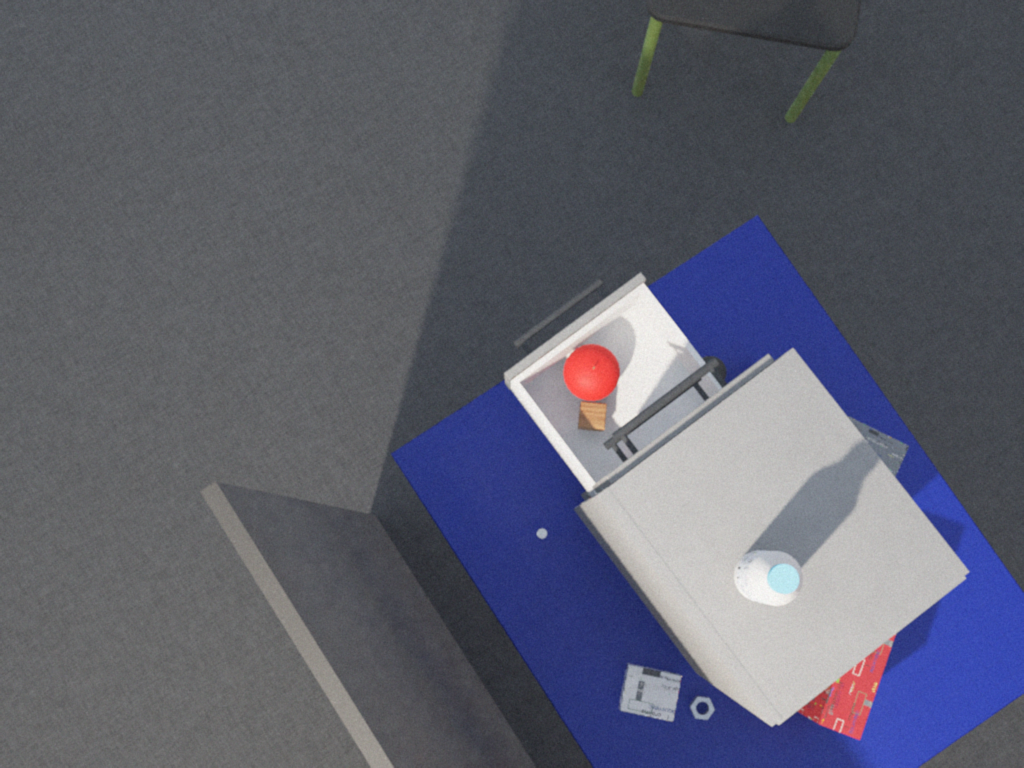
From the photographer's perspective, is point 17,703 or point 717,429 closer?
point 717,429

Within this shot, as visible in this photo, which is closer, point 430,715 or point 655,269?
point 430,715

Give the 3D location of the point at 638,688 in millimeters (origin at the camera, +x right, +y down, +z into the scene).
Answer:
(192, 461, 1805)

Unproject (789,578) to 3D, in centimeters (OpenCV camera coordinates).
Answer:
(27.9, 19.5, 119.8)

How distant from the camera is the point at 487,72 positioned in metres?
2.93

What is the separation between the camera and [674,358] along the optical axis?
1.75 m

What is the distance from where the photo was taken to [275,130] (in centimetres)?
291.6

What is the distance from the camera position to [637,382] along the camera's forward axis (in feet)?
5.73

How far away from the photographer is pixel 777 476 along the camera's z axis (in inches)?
52.48

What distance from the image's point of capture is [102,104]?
292.5 cm

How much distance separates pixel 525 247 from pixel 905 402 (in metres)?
0.97

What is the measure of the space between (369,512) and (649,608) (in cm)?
111.9

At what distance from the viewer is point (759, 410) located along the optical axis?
1.34 meters

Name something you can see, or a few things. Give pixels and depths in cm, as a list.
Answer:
- bottle [769, 577]: 119.8 cm
- box [649, 692]: 180.4 cm

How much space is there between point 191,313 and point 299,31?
0.75 meters

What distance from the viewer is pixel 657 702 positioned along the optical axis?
1.80m

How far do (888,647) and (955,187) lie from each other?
1607 mm

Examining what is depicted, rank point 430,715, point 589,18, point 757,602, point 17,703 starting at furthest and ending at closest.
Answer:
point 589,18
point 17,703
point 430,715
point 757,602
